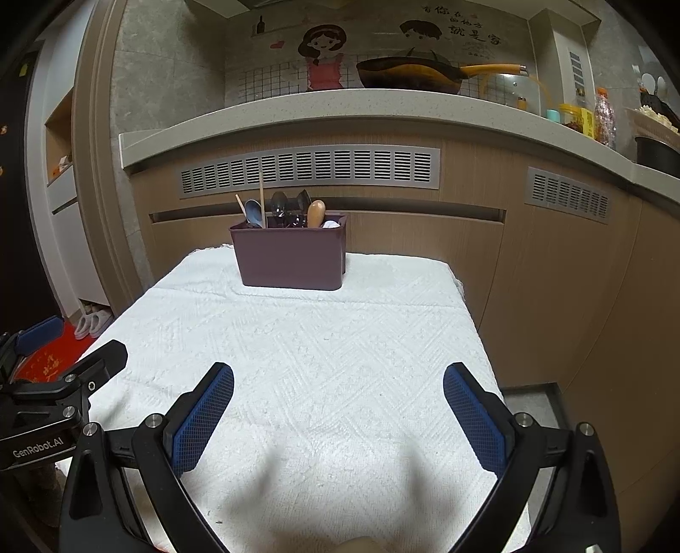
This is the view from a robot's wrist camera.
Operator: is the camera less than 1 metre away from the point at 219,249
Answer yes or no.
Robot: yes
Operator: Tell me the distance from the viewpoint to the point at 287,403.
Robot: about 0.23 metres
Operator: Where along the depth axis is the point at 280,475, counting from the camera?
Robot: about 0.17 metres
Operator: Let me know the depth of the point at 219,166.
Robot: about 0.48 metres
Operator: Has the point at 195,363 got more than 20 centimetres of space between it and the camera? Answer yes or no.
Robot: yes
